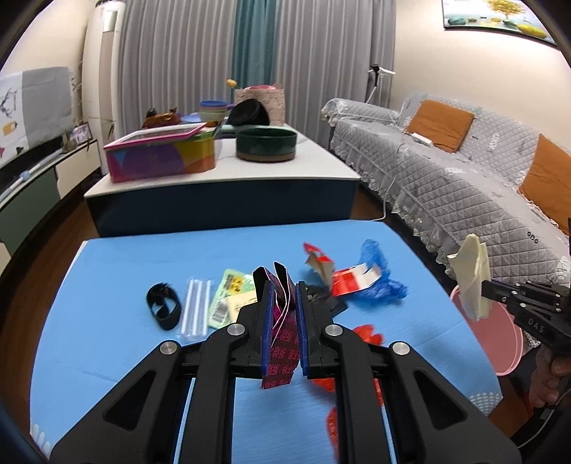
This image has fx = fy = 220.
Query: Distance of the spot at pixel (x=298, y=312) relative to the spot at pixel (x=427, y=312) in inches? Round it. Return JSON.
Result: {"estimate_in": 12}
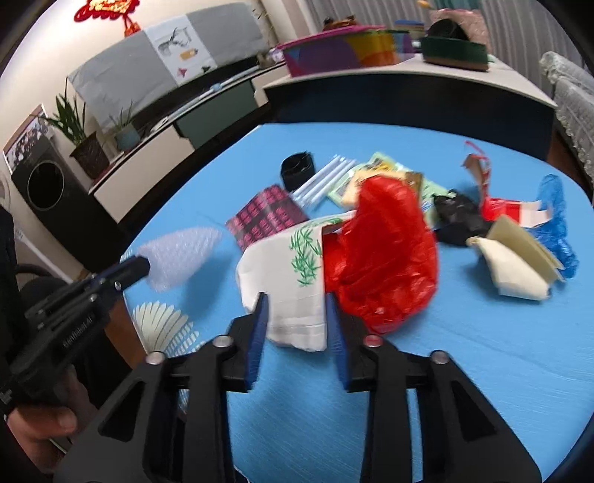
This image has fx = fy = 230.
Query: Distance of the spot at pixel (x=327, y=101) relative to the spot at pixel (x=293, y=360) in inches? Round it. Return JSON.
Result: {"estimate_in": 17}
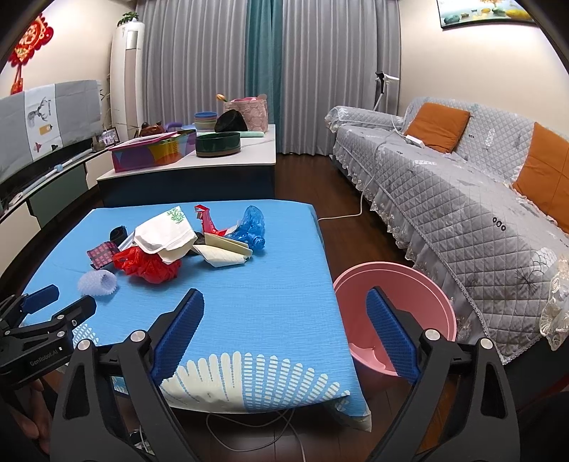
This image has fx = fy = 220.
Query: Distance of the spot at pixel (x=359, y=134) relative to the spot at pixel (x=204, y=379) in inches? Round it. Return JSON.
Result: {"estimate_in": 57}
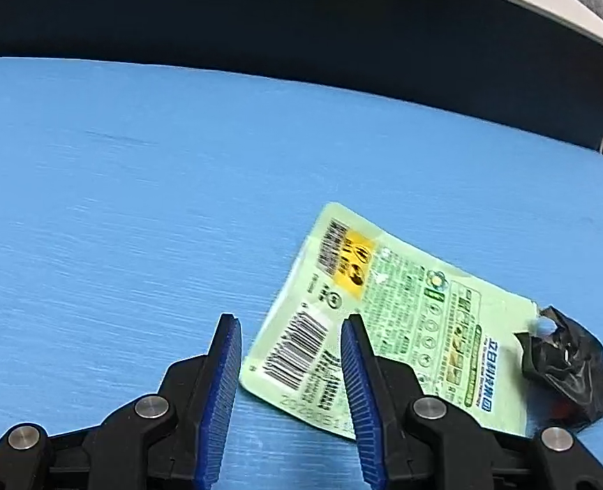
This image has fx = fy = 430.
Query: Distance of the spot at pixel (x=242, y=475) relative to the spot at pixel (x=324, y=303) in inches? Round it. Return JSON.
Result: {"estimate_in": 3}
